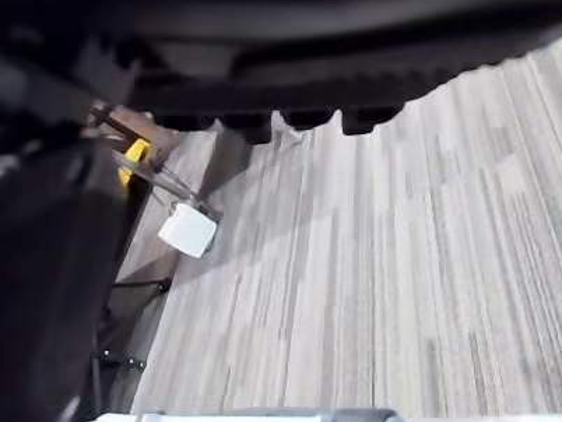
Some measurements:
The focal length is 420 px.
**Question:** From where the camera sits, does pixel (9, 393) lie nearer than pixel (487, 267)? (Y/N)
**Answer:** Y

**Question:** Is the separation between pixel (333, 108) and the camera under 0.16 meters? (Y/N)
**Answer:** Y

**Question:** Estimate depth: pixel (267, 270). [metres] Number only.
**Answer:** 1.197

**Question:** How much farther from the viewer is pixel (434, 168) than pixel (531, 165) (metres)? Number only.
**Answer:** 0.152

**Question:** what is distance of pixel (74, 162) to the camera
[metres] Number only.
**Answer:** 0.057

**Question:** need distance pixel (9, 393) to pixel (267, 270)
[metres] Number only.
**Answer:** 1.149

